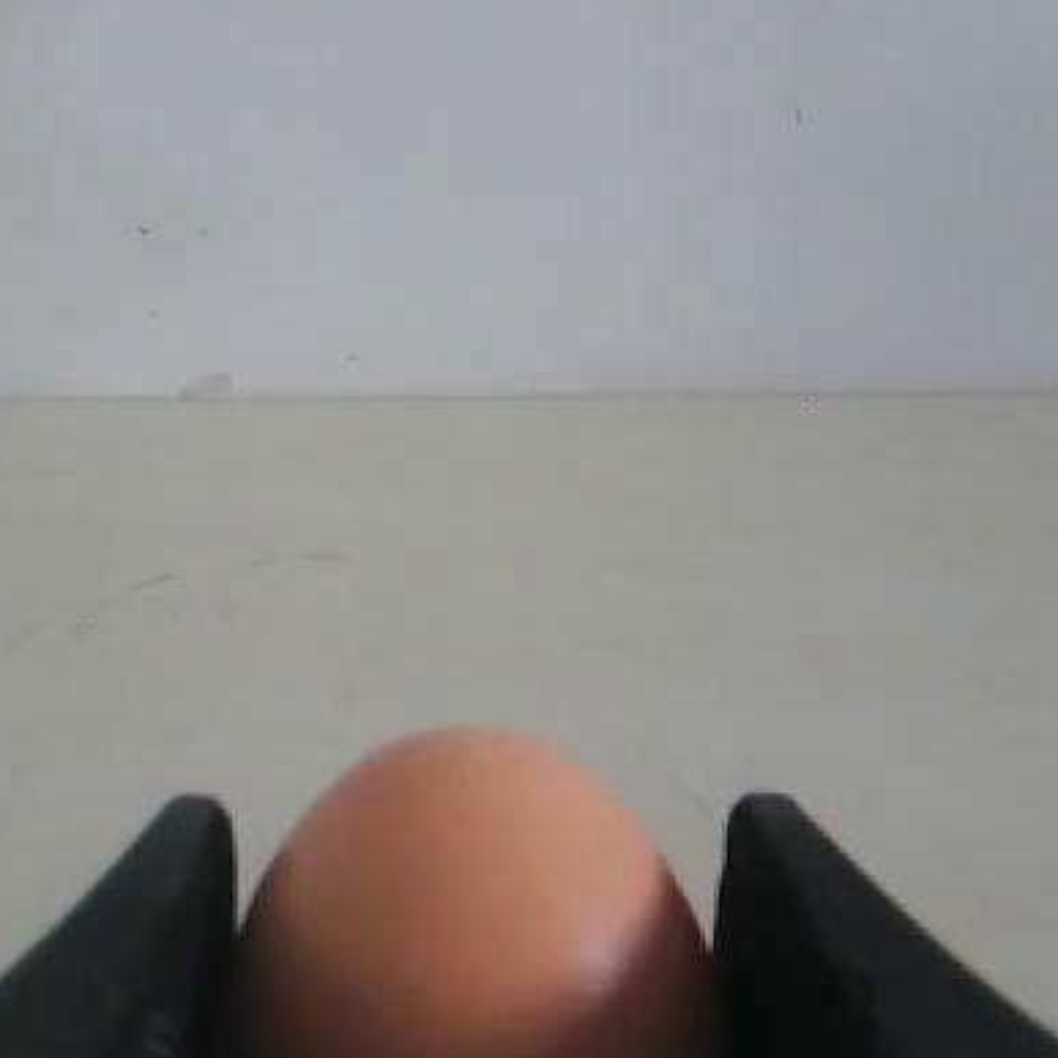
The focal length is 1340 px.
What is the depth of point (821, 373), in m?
0.472
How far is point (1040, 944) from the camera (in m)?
0.270
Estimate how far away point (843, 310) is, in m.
0.458
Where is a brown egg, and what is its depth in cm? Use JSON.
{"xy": [471, 1053], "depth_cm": 9.2}
